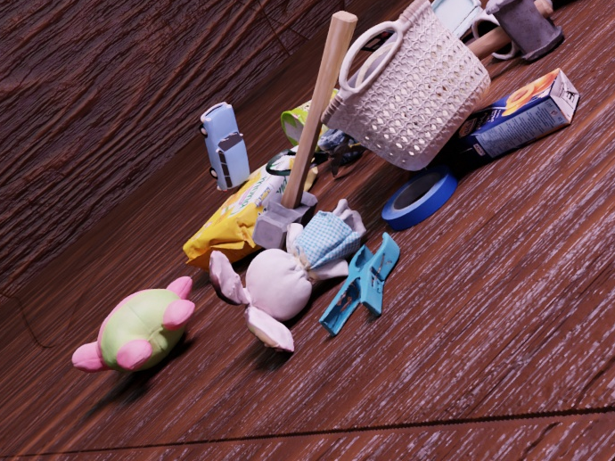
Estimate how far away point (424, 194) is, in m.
0.910
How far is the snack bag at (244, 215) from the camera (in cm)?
128.8
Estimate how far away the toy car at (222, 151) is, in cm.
133.0
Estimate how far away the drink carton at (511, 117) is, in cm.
87.8
